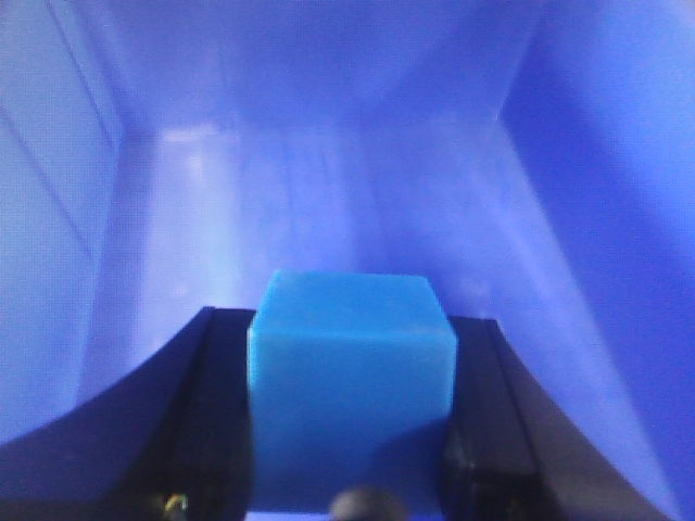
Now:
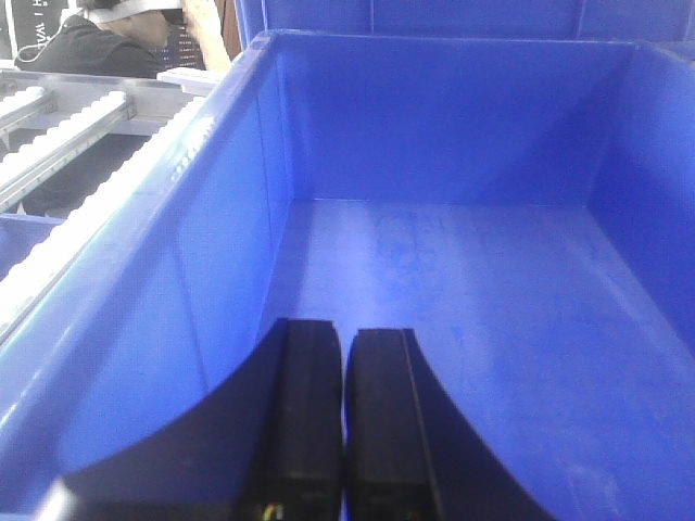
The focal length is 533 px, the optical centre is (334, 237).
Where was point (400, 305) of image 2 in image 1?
hidden
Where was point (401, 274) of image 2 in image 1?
[271, 252]
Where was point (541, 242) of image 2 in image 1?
[443, 181]
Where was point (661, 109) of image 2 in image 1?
[605, 20]
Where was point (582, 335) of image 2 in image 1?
hidden
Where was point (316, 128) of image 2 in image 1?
[132, 39]
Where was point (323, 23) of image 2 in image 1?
out of view
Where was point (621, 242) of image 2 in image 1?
[536, 180]
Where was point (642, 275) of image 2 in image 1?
[557, 231]
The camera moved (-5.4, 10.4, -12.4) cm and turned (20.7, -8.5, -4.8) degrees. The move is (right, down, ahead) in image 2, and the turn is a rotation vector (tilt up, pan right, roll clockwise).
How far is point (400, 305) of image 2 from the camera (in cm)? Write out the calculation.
In image 1: hidden, so can't triangulate
Depth by eye ≈ 42.4 cm
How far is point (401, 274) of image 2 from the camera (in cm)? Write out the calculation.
In image 1: (271, 252)
Lens distortion: small
Corrected for the turn = (271, 252) rotated by (-20.7, 8.5, 4.8) degrees = (340, 453)
Parallax in y = 453 - 274 = 179 px
Pixels from centre = 453 - 237 = 216 px
Depth = (focal length × move down - pixels from centre × move ahead) / parallax = (533 × 10.4 - 216 × (-12.4)) / 179 = (5543.2 - (-2678.4)) / 179 = 8221.6 / 179 = 45.9 cm
